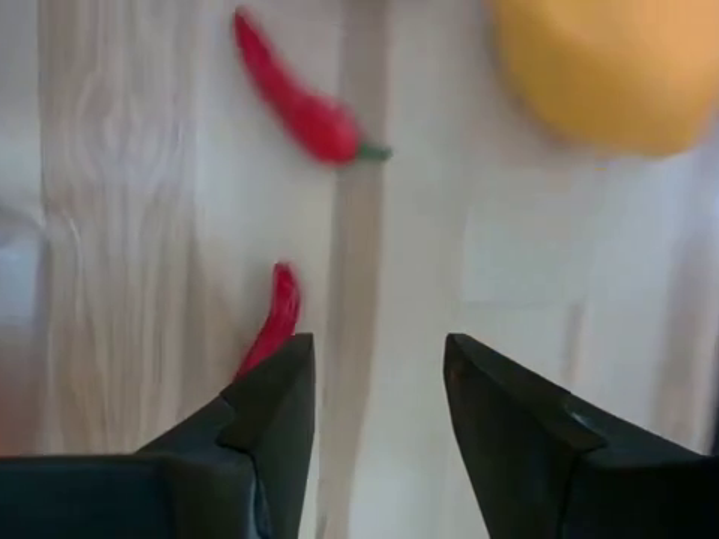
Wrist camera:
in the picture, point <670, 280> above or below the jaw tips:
Above
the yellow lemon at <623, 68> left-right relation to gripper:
Right
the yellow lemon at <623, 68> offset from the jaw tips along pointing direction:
24 mm
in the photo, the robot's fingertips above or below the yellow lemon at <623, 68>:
Below
